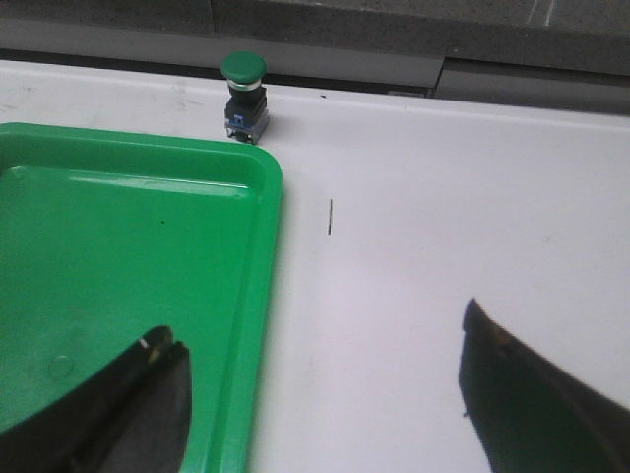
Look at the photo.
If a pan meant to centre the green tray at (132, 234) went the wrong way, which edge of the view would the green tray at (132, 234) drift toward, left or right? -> left
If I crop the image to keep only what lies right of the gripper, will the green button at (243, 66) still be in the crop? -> no
